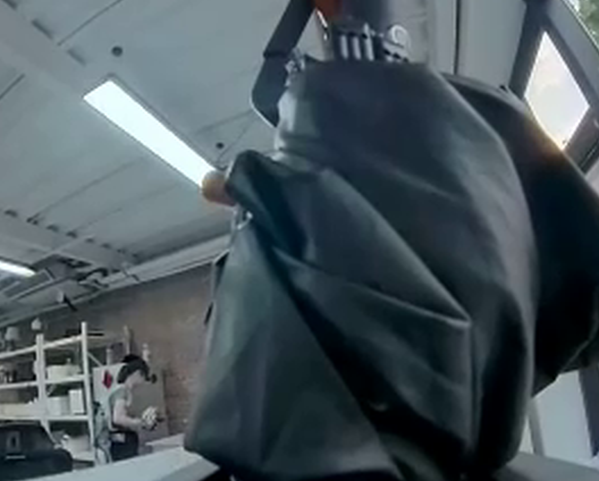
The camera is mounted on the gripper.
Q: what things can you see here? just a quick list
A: large black leathery item, shelves, person, ceiling lights, window
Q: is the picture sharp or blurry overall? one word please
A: blurry
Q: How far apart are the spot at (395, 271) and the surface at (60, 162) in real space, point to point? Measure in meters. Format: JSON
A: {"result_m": 2.78}
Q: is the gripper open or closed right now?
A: i can't tell, since its jaws aren't clearly visible in this view.
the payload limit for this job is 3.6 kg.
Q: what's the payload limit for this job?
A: the payload limit is 3.6 kg.
